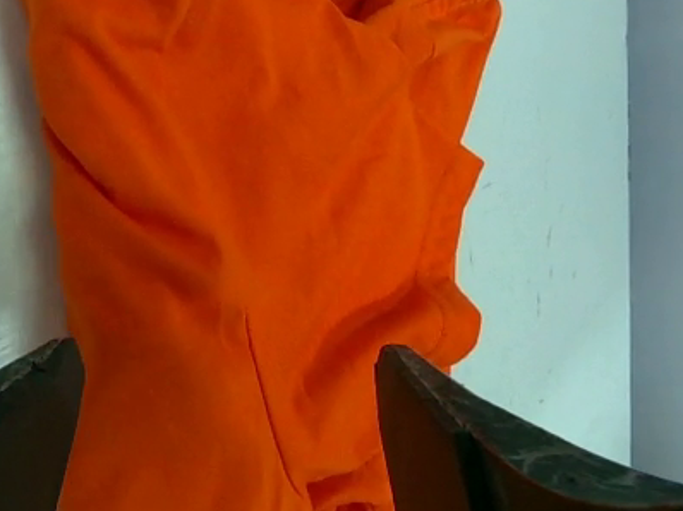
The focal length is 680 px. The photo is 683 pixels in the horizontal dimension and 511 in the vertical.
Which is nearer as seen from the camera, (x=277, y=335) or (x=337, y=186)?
(x=277, y=335)

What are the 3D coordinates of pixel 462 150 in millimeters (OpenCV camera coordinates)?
(55, -49, 324)

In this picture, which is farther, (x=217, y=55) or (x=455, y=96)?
(x=455, y=96)

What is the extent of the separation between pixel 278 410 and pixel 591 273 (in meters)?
0.35

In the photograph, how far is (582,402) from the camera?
0.52 metres

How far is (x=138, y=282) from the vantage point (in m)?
0.17

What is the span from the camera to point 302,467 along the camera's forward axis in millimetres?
228

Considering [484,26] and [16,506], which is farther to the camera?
[484,26]

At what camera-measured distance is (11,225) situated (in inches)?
6.21

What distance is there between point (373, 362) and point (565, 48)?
26.8 centimetres

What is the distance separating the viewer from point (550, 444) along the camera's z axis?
0.304 ft

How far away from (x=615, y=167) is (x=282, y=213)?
0.38 metres

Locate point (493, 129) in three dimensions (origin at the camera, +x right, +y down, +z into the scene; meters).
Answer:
(0.077, -0.064, 0.361)

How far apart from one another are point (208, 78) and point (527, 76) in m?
0.25

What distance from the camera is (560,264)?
45.5 centimetres

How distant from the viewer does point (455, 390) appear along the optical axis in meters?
0.11

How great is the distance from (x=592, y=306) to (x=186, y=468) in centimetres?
39.9

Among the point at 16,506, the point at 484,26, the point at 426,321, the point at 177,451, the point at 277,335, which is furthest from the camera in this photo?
the point at 484,26

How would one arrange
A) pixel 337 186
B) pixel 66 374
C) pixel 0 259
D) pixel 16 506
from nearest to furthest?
pixel 16 506 < pixel 66 374 < pixel 0 259 < pixel 337 186

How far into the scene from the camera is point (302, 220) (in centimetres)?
23.1

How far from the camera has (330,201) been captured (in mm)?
244

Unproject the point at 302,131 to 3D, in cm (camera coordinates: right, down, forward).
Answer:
(-1.3, -4.1, 22.8)

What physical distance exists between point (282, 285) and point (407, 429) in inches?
4.32
